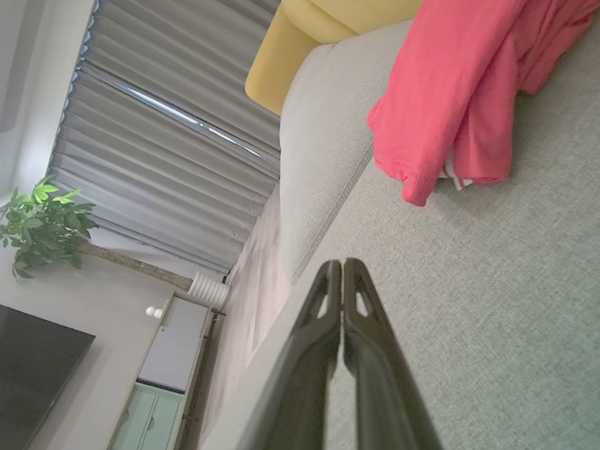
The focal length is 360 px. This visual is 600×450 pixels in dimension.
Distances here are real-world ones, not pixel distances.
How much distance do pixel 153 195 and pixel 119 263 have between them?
0.841 m

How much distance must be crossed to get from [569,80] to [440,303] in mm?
137

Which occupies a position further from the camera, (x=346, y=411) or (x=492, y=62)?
(x=346, y=411)

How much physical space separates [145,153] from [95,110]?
559 mm

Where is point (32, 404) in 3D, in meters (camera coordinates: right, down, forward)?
(-1.596, 1.073, 2.226)

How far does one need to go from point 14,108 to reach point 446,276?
4229 mm

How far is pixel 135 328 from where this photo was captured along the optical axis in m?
3.146

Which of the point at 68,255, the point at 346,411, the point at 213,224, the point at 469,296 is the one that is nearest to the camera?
the point at 469,296

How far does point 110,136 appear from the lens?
373.1 cm

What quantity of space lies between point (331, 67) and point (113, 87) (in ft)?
10.073

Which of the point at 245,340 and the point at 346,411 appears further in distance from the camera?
the point at 245,340

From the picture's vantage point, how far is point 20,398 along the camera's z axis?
222.5 cm

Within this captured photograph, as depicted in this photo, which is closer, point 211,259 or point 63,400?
point 63,400

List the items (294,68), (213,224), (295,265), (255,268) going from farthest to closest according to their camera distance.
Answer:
(213,224), (255,268), (294,68), (295,265)

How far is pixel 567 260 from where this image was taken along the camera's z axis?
0.139 metres

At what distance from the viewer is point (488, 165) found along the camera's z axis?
0.181 metres

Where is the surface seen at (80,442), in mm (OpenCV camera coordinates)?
(-1329, 1318, 2233)

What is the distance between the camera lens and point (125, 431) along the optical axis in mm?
2072

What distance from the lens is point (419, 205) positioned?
205 mm

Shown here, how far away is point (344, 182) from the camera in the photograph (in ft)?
1.992

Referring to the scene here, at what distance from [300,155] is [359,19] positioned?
548mm

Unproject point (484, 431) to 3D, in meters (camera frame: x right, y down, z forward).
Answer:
(0.078, 0.088, 0.142)

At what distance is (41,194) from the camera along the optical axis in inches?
127.99
